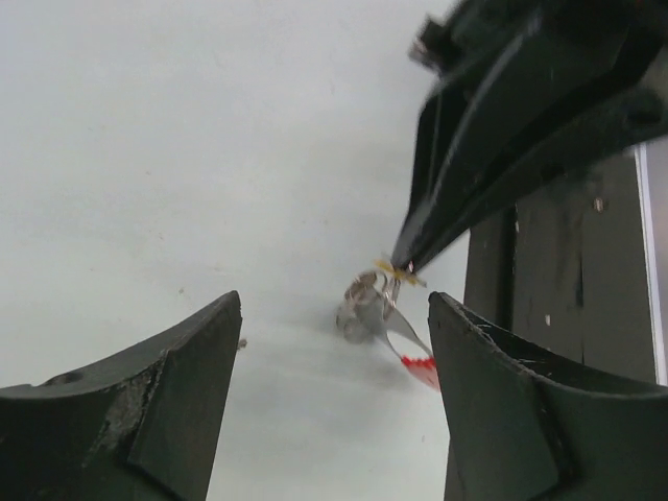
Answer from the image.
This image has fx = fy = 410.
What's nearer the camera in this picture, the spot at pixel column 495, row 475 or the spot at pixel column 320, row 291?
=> The spot at pixel column 495, row 475, I think.
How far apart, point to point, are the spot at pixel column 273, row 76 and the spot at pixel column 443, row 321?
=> Looks like 407 mm.
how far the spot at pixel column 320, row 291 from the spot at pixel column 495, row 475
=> 280 mm or so.
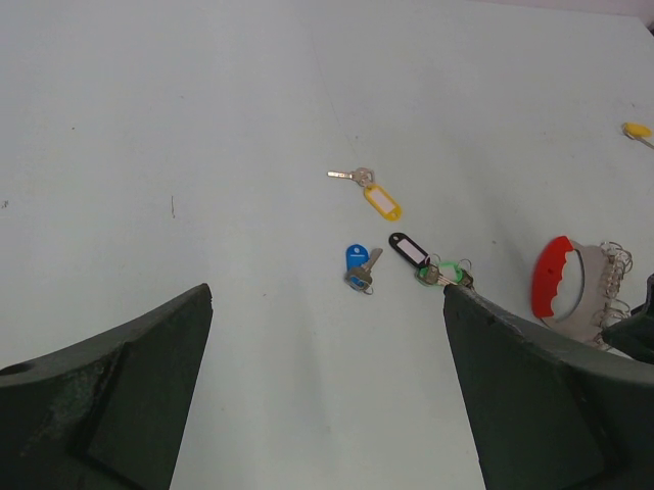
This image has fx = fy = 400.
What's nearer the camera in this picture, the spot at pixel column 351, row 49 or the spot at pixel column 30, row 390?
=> The spot at pixel column 30, row 390, I think.
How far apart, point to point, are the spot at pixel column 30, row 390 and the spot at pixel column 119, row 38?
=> Looks like 517 mm.
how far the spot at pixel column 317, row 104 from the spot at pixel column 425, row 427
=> 365 mm or so.
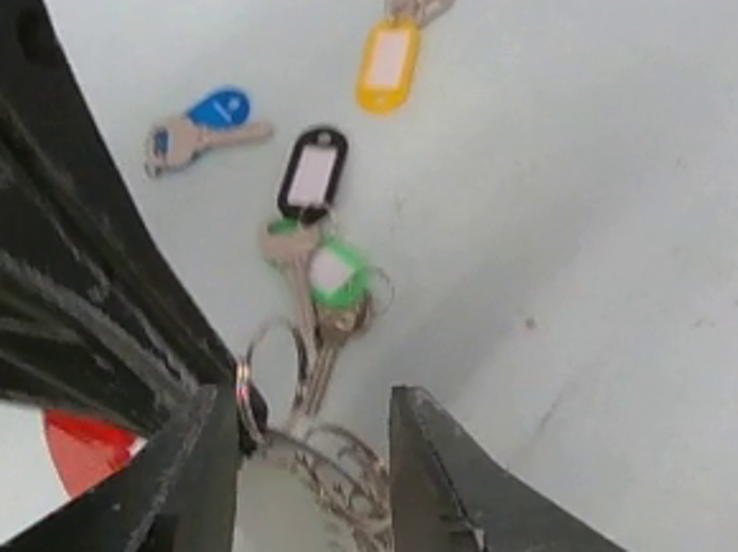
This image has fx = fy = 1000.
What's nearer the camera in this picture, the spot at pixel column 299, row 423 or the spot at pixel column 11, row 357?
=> The spot at pixel column 11, row 357, I think.
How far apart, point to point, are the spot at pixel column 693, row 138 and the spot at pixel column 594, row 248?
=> Looks like 61 mm.
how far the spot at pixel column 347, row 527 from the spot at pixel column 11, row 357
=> 70 mm or so.
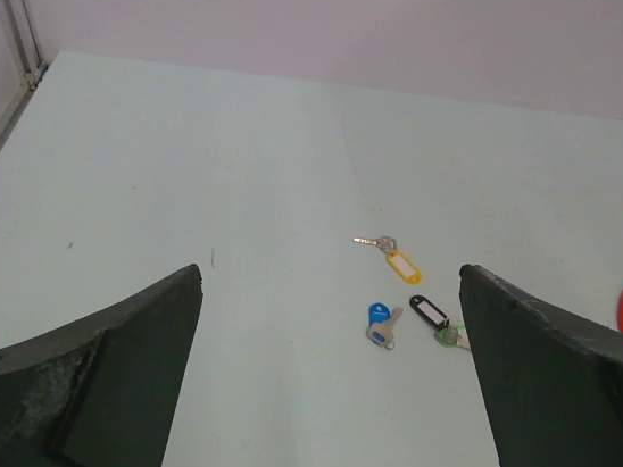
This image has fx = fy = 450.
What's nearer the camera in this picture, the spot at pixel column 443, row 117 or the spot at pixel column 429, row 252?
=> The spot at pixel column 429, row 252, I think.
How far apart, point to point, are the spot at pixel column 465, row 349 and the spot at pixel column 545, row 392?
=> Looks like 384 mm.
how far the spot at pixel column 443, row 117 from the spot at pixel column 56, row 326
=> 635 mm or so.
